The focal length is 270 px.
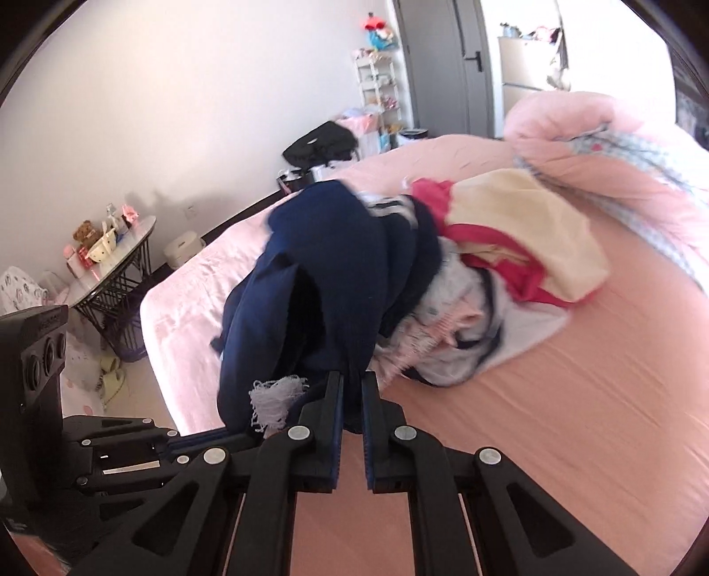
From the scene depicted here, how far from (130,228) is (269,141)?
44.54 inches

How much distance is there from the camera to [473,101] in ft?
5.639

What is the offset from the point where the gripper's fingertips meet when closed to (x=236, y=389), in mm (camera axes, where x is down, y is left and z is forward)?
(14, 74, 25)

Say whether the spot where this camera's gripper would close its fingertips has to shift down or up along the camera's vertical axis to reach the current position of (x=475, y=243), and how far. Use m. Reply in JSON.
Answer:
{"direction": "up", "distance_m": 0.114}

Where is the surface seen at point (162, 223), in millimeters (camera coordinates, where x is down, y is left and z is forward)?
(-559, 1267, 1431)

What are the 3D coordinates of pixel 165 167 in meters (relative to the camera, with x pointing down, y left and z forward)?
(-0.893, 1.191, 1.260)

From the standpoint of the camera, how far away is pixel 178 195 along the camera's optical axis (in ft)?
4.662

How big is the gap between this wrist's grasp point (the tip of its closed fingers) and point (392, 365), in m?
0.132

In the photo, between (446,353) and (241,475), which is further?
(446,353)

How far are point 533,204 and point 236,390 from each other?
1.253 feet

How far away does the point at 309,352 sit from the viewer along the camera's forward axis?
163 millimetres

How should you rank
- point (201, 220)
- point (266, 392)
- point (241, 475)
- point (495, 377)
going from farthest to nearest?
point (201, 220) → point (495, 377) → point (266, 392) → point (241, 475)

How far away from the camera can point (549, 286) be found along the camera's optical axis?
27.5 centimetres

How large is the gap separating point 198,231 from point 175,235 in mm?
175

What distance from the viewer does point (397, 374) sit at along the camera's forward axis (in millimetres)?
264

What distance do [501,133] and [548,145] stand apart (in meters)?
1.873

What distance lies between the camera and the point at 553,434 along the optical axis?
0.185 meters

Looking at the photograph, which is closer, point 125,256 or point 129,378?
point 125,256

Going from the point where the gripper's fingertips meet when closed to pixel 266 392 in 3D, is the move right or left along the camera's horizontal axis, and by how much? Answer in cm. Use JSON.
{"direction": "left", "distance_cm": 5.1}

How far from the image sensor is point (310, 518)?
17.6cm

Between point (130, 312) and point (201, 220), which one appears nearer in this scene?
point (130, 312)

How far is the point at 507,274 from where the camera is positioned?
29.7 centimetres

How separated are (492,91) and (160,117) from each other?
8.117 ft

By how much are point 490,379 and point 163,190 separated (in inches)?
75.87

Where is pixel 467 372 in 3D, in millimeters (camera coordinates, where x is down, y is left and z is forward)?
(63, -112, 249)

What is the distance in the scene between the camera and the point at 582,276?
0.869 ft

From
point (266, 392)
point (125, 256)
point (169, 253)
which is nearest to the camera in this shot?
point (266, 392)
